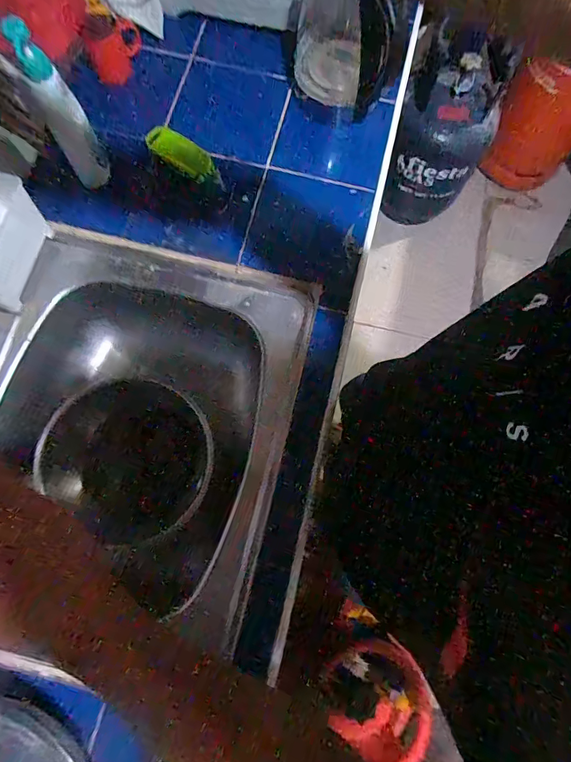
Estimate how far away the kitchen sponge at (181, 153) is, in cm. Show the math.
Opposite edges: (148, 132), (216, 177)
Real size ≈ 14.1 cm
Size in pixels = √((216 − 148)² + (177 − 132)²) = 82 px
Focal length ≈ 420 px
Distance from the camera = focal length × real size / size in pixels = 420 × 14.1 / 82 = 72.2 cm
